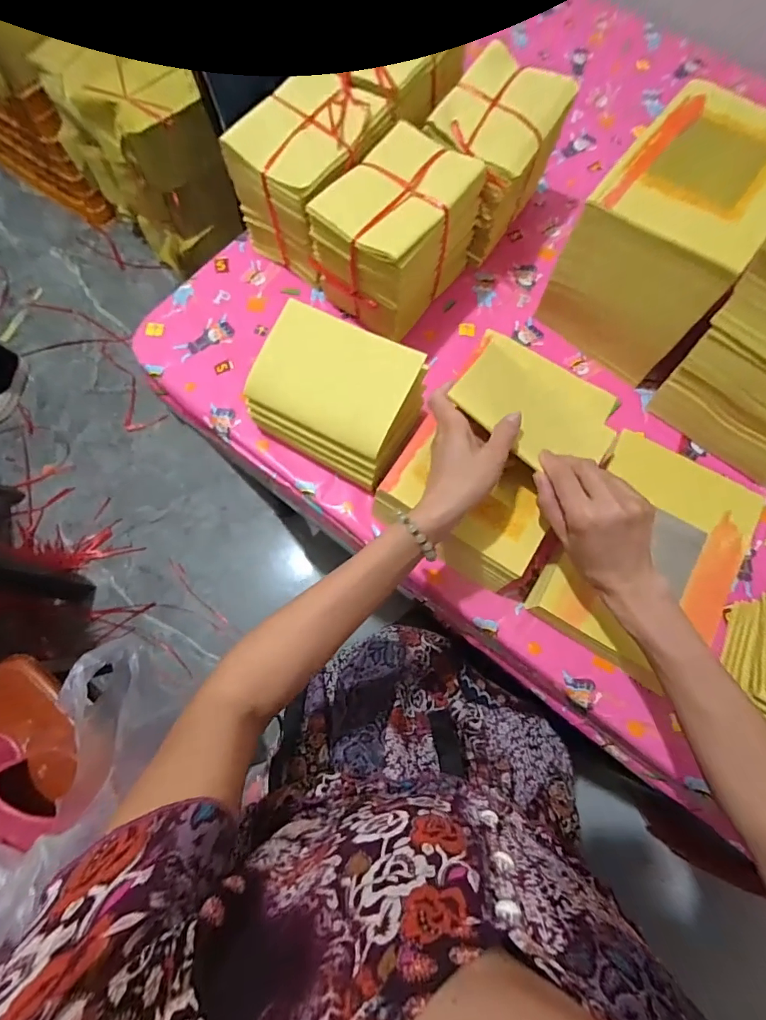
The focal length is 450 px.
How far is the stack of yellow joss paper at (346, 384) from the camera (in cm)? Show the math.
Opposite edges: (257, 354), (412, 432)
True size ≈ 18.9 cm
Apparent size = √((412 − 257)² + (432 − 354)²) = 174 px
Distance = focal length × true size ÷ apparent size = 450 × 18.9 ÷ 174 = 48.9 cm
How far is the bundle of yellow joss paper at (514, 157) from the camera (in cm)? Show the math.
Opposite edges: (565, 75), (470, 263)
True size ≈ 27.2 cm
Apparent size = √((565 − 470)² + (263 − 75)²) = 211 px
Distance = focal length × true size ÷ apparent size = 450 × 27.2 ÷ 211 = 58.0 cm
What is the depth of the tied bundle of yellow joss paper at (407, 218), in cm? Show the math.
Opposite edges: (472, 157), (338, 309)
True size ≈ 24.1 cm
Apparent size = √((472 − 338)² + (309 − 157)²) = 203 px
Distance = focal length × true size ÷ apparent size = 450 × 24.1 ÷ 203 = 53.4 cm
